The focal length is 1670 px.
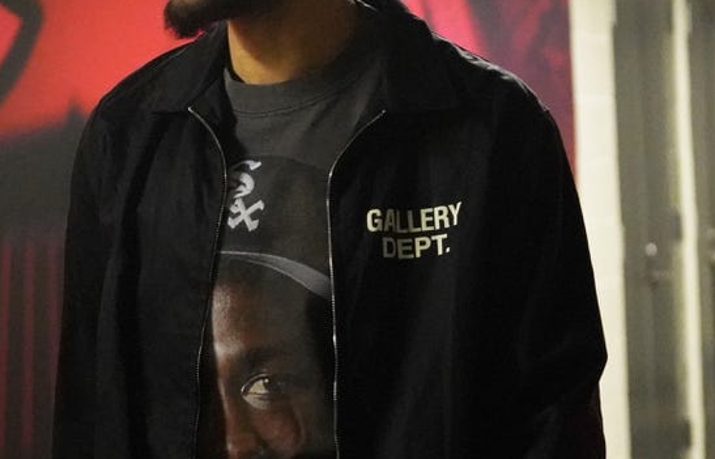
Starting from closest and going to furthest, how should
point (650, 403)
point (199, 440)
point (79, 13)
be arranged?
point (199, 440), point (79, 13), point (650, 403)

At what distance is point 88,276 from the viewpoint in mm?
1760

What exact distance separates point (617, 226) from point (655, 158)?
717 millimetres

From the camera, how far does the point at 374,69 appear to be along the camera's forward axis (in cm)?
170

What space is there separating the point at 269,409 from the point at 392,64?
37 centimetres

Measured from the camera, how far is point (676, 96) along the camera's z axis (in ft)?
22.4

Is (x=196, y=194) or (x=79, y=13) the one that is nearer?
(x=196, y=194)

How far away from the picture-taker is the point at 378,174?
5.35 feet

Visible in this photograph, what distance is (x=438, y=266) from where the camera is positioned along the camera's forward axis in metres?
1.62

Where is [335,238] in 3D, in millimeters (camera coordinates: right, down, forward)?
(-21, 9, 1601)

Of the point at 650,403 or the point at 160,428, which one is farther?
the point at 650,403

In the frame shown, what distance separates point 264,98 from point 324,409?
331 millimetres

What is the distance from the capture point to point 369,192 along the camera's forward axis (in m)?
1.62

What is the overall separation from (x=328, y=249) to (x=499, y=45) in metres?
3.47

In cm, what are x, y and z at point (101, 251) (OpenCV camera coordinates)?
(-27, 2, 175)

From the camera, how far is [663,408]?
21.2 feet

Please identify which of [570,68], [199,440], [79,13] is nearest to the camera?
[199,440]

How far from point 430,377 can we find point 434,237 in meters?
0.14

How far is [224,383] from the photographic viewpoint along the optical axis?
1619 millimetres

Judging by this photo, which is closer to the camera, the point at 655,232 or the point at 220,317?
the point at 220,317

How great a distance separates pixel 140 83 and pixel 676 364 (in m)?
5.15

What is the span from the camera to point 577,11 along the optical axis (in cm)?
550

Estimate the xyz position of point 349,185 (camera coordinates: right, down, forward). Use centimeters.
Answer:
(-1, -4, 162)
